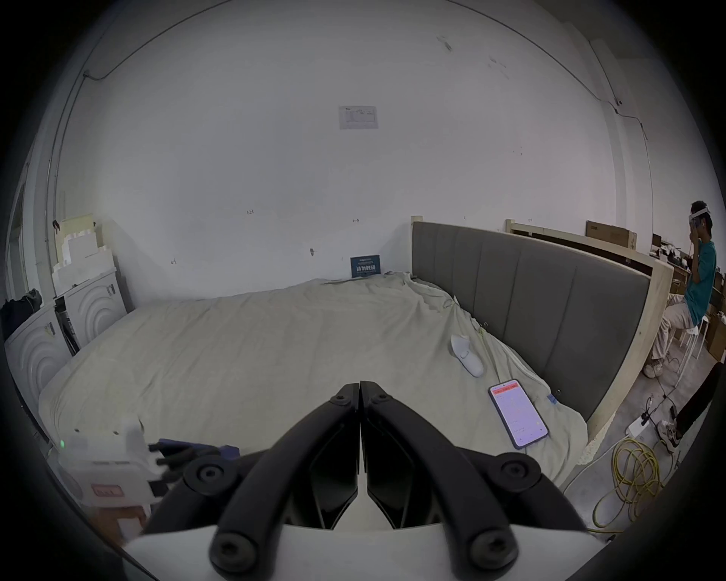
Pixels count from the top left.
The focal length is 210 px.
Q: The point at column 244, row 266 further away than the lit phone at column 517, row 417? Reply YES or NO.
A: YES.
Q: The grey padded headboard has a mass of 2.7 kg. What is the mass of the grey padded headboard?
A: The grey padded headboard has a mass of 2.7 kg.
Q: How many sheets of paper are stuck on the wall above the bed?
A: There is one sheet of paper on the wall.
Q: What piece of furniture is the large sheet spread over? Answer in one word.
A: Bed
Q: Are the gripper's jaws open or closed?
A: Closed at the tips
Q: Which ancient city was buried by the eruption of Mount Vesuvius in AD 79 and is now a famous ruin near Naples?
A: Pompeii was buried by the eruption of Mount Vesuvius in AD 79.
